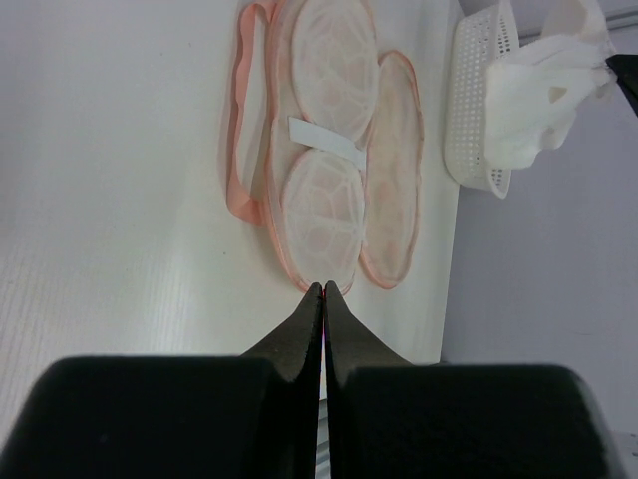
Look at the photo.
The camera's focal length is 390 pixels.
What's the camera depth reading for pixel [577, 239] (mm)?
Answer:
~749 millimeters
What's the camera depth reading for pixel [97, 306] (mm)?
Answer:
~235 millimeters
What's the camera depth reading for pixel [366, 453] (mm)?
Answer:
~32 millimeters
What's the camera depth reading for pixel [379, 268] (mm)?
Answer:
~525 millimeters
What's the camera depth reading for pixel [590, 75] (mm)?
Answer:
~401 millimeters
